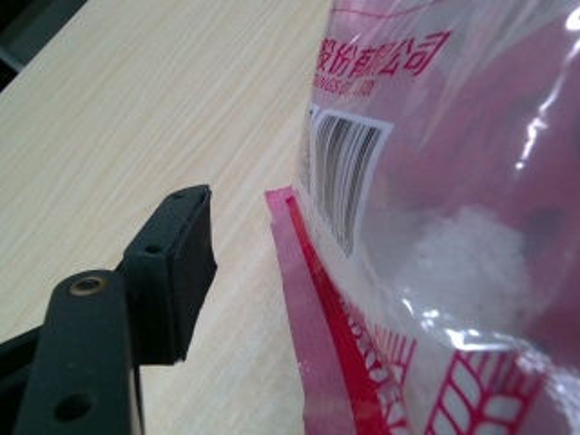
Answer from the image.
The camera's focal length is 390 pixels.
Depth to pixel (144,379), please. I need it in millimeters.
182 mm

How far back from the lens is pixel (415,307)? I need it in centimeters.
6.5 cm

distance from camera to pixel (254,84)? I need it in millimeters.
254 mm

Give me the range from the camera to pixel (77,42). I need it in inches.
16.0 in

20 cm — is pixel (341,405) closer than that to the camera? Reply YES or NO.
YES

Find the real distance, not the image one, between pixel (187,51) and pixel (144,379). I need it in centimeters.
24.3 cm

